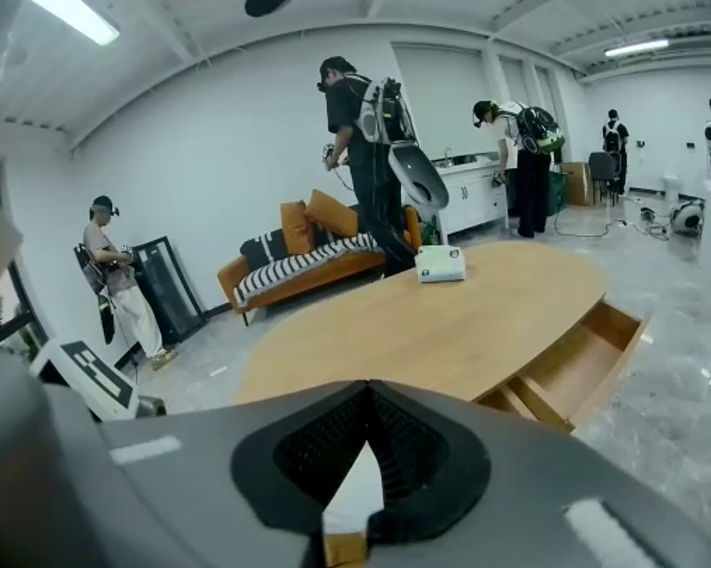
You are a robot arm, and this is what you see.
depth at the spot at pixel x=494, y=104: 50 inches
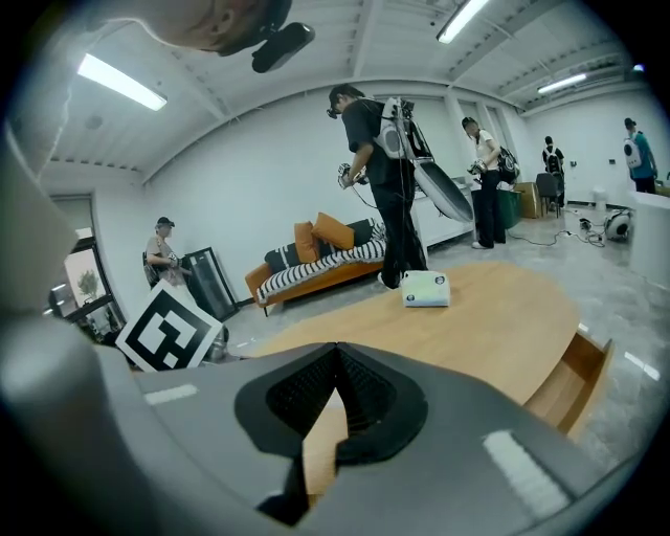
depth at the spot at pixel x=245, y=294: 86 inches
